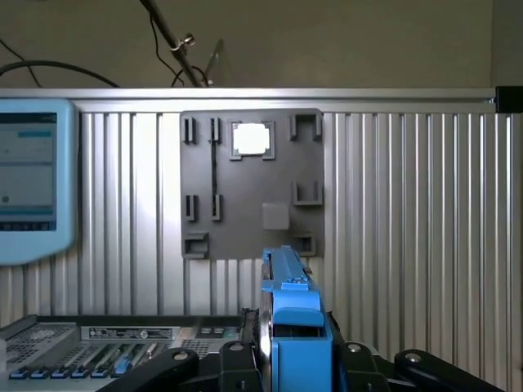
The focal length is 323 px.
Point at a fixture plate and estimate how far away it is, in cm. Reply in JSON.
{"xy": [246, 221], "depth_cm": 46.8}
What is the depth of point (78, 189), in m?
0.471
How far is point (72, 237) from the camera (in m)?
0.437
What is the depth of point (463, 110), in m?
0.476
